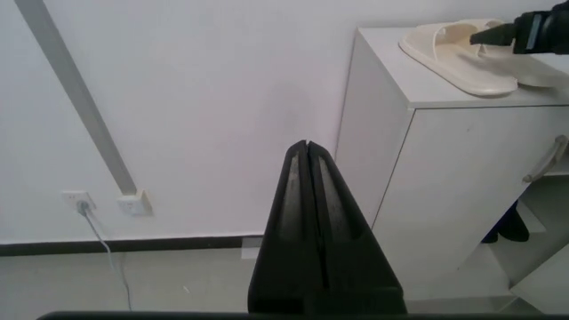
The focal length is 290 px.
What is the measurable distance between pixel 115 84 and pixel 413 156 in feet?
2.08

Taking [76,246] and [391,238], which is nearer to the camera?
[391,238]

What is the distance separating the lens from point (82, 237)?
3.283 ft

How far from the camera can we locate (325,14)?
0.59 meters

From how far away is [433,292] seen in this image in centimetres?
87.6

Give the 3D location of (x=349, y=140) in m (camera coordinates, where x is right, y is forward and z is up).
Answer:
(0.159, 0.672, 0.056)

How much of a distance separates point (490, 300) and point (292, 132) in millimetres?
838

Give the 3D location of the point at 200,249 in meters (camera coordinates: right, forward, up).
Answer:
(-0.304, 1.079, -0.319)

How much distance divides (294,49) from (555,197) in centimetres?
75.1

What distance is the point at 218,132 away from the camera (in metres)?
0.75

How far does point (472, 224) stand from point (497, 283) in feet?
1.62

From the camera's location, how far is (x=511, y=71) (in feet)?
1.31

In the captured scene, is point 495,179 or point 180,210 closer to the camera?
point 495,179

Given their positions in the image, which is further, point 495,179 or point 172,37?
point 172,37

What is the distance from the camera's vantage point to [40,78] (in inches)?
24.52

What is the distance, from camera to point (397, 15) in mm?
599

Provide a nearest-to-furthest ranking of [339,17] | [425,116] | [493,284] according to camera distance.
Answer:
[425,116] < [339,17] < [493,284]

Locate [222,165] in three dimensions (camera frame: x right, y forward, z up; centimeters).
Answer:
(-16.8, 82.3, -0.5)

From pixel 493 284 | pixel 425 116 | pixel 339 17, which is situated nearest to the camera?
pixel 425 116

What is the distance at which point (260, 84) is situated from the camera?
66.9 centimetres

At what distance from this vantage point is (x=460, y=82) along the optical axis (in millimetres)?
392

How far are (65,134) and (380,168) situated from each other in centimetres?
75.3

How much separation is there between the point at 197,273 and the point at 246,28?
2.724 ft
